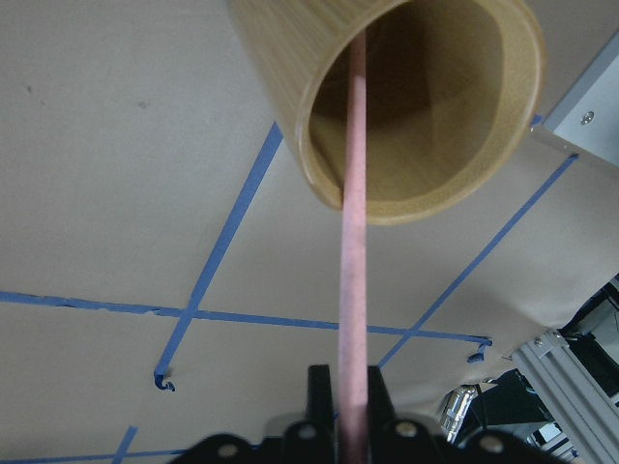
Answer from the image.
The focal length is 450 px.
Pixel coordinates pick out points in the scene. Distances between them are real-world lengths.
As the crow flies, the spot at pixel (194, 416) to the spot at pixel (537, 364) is 16.9 inches.
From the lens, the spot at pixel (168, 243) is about 12.1 inches away.
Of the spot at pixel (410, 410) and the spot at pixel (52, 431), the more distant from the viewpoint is the spot at pixel (410, 410).
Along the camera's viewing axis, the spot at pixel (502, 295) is 19.4 inches out.
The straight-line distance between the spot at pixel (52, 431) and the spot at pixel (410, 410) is 17.6 inches.
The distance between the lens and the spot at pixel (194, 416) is 18.6 inches.
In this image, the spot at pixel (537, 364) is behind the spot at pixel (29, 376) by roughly 8.7 inches.
